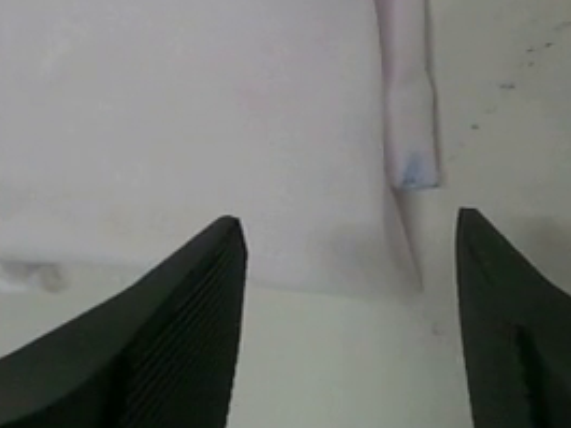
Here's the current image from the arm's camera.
I'd like the distance from the camera to point [33, 377].
(A) 86 millimetres
(B) 53 millimetres
(A) 86 millimetres
I'd like the distance from the camera to point [177, 74].
(A) 243 millimetres
(B) 495 millimetres
(C) 119 millimetres
(A) 243 millimetres
I'd like the distance from the camera to point [130, 170].
(A) 159 millimetres
(B) 268 millimetres
(B) 268 millimetres
I'd like the distance from the camera to point [272, 119].
(A) 50 millimetres
(B) 218 millimetres
(C) 104 millimetres
(B) 218 millimetres
I'd like the distance from the camera to point [110, 100].
(A) 417 millimetres
(B) 647 millimetres
(C) 269 millimetres
(C) 269 millimetres
I'd like the distance from the camera to point [477, 289].
(A) 78 millimetres
(B) 125 millimetres
(B) 125 millimetres
